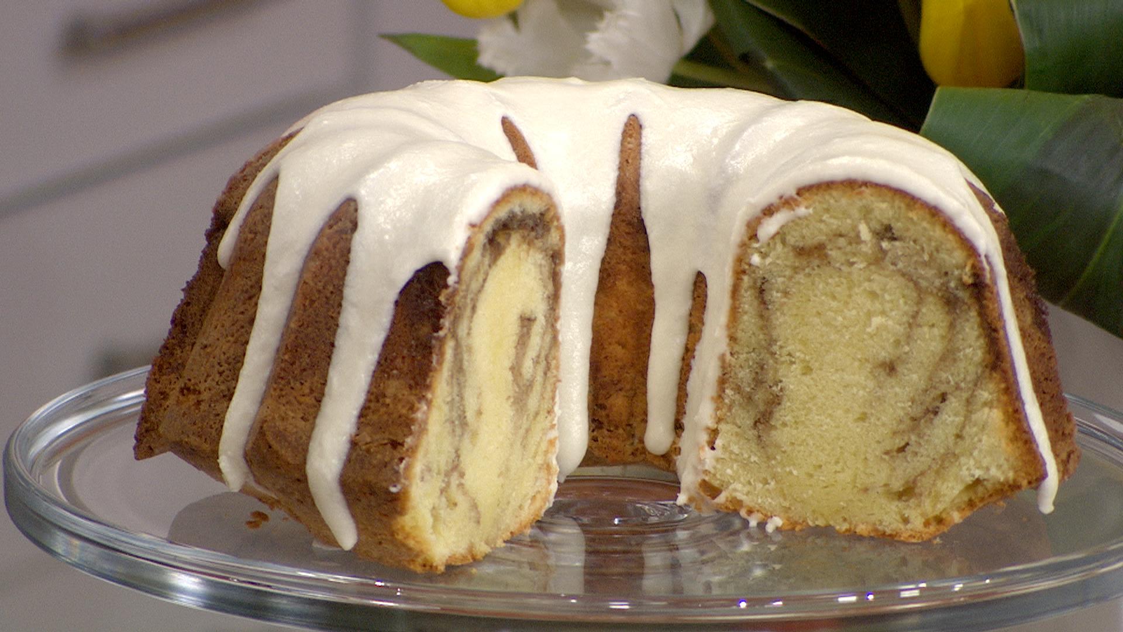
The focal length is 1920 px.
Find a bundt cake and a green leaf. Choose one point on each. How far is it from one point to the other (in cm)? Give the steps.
Bundt cake: pixel (607, 322), depth ≈ 55.8 cm
Green leaf: pixel (445, 54), depth ≈ 63.4 cm
Offset in the image plane ≈ 10.2 cm
Depth offset = 63.4 - 55.8 = 7.6 cm
Total distance = sqrt(offset in the image plane^2 + depth offset^2) = sqrt(10.2^2 + 7.6^2) = 12.7 cm
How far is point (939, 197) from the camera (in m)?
0.499
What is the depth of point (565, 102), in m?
0.555
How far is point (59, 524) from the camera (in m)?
0.476
